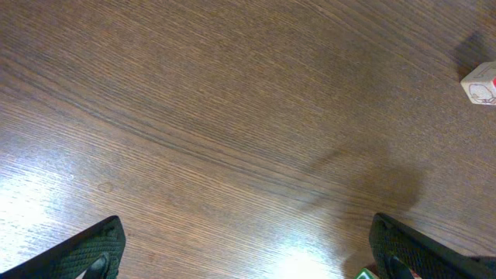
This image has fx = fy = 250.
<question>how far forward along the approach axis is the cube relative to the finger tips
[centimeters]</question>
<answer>16.4 cm</answer>
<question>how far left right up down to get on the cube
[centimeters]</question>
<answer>21.7 cm to the right / 1.8 cm up</answer>
